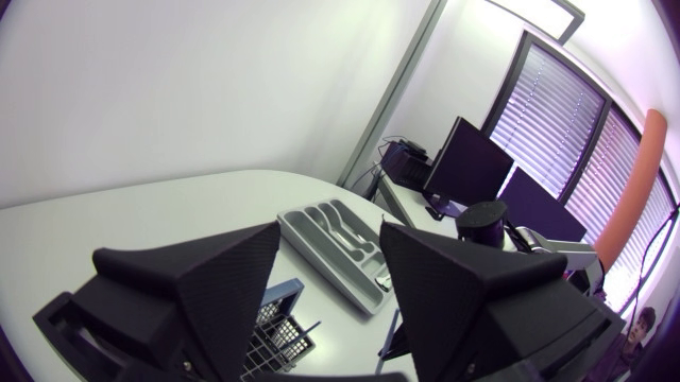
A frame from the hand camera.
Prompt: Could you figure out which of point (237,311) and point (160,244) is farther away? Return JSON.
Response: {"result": "point (160,244)"}

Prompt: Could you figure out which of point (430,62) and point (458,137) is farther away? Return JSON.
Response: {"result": "point (430,62)"}

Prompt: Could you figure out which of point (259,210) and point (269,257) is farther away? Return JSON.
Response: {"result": "point (259,210)"}

